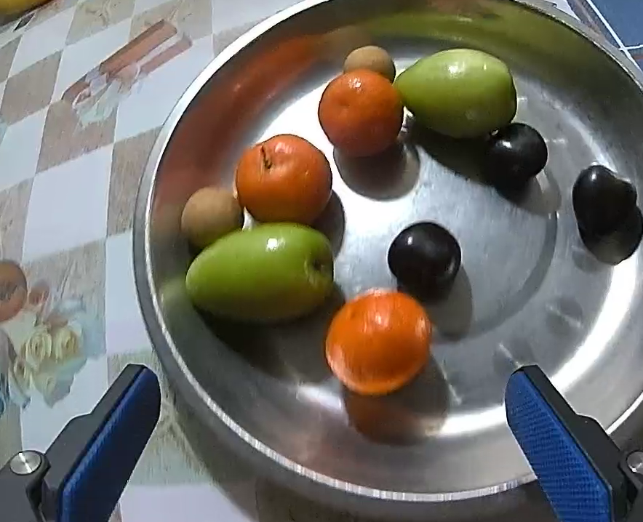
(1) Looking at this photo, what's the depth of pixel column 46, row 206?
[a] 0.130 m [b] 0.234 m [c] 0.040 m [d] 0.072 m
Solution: [b] 0.234 m
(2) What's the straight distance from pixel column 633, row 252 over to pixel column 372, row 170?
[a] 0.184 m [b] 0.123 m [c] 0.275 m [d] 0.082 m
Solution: [b] 0.123 m
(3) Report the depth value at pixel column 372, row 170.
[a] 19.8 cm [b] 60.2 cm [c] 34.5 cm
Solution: [a] 19.8 cm
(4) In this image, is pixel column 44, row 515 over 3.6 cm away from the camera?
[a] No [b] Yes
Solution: [b] Yes
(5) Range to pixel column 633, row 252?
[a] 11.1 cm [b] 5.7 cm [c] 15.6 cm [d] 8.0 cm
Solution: [c] 15.6 cm
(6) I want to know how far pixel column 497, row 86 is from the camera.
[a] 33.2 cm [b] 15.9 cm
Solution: [b] 15.9 cm
